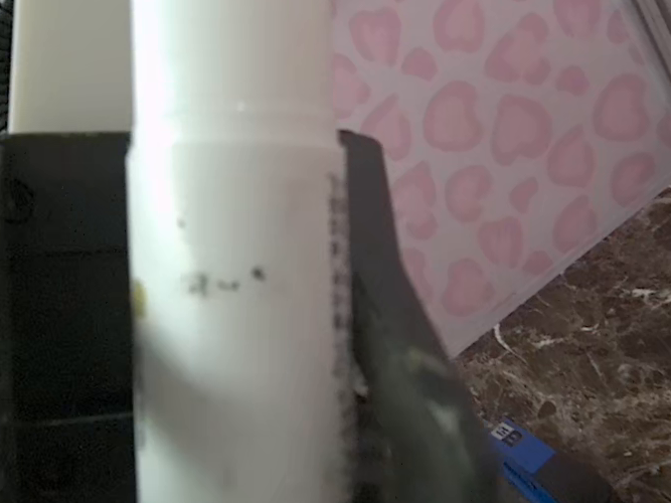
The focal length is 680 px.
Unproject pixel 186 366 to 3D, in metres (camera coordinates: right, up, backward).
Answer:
(-0.016, -0.011, -0.069)

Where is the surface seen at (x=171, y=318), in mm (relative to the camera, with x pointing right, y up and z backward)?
(-17, -6, -69)

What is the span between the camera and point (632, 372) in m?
0.583

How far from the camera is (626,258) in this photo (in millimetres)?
689

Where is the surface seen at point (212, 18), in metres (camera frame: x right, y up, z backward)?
(-0.013, 0.022, -0.067)

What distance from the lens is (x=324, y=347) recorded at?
2.86 inches

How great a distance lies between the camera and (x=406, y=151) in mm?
740

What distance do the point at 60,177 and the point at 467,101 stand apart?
67.0 centimetres

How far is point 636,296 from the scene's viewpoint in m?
0.646

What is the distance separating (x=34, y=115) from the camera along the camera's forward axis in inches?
4.66

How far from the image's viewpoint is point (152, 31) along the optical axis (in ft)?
0.226

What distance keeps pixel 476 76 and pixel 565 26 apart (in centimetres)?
10.8

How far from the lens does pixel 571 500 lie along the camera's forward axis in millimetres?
456

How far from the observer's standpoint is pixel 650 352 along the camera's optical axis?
23.24 inches

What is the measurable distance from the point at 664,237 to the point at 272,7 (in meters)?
0.689
